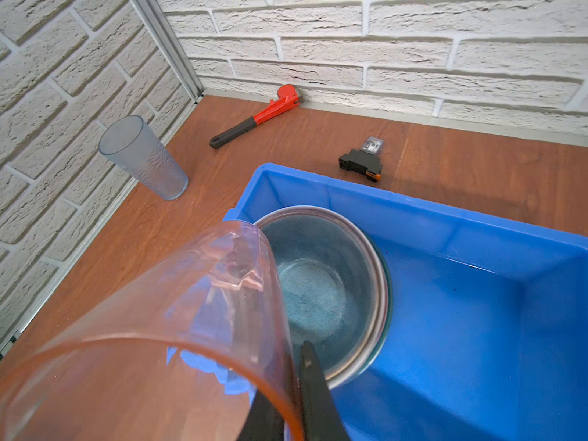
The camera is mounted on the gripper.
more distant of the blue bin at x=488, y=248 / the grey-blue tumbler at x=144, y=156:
grey-blue tumbler
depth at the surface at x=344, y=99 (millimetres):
523
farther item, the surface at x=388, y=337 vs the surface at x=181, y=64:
surface at x=181, y=64
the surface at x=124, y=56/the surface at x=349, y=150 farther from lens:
surface at x=124, y=56
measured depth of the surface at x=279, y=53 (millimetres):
505
